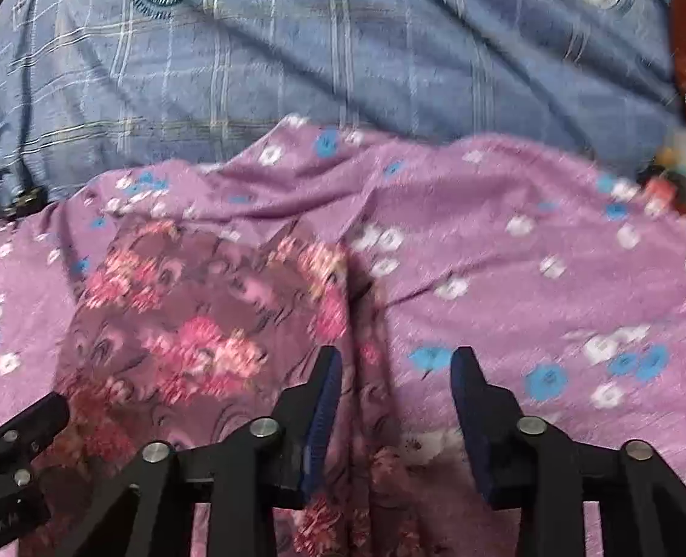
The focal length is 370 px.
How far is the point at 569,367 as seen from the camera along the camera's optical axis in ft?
0.587

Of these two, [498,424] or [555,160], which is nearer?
[498,424]

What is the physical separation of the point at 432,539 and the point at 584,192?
1.045ft

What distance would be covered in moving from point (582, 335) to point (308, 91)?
1.156ft

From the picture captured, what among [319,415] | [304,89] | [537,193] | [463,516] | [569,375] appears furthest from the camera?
[304,89]

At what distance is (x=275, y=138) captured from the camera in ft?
1.130

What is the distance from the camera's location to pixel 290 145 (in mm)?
342

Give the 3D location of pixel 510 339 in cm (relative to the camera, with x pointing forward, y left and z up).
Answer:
(20.6, -10.0, -3.8)

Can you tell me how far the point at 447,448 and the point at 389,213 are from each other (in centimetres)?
18.5

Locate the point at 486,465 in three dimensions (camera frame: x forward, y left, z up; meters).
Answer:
(0.069, -0.030, -0.041)

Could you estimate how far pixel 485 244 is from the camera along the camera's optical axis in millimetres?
271

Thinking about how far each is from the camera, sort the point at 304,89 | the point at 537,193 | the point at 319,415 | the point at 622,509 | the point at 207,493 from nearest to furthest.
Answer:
the point at 622,509
the point at 207,493
the point at 319,415
the point at 537,193
the point at 304,89

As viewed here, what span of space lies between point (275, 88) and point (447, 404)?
0.360 metres

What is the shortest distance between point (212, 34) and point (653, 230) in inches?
20.64

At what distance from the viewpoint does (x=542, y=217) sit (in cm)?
29.2

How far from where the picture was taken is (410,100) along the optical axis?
1.183 ft

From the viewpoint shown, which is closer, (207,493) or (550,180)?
(207,493)

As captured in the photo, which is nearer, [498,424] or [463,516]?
[498,424]

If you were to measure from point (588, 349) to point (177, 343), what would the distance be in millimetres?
232

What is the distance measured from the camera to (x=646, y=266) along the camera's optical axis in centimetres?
23.9

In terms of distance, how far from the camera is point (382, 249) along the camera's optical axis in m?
0.286

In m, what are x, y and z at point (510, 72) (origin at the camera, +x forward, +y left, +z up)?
(0.336, -0.181, 0.229)

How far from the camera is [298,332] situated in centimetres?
18.8
